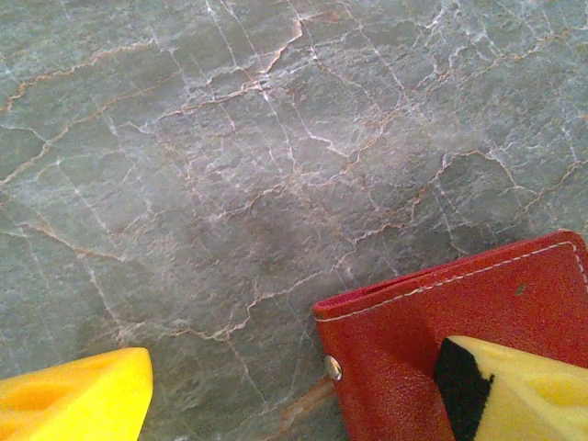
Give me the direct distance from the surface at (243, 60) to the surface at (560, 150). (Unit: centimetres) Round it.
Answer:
About 10 centimetres apart.
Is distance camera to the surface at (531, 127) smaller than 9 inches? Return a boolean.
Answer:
true
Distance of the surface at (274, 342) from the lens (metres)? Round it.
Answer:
0.10 metres or so.
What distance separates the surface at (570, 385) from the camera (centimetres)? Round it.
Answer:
Depth: 7 centimetres.
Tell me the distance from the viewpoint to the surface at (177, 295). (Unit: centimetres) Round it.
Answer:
I'd say 10 centimetres.
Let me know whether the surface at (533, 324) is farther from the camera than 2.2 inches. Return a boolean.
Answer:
true
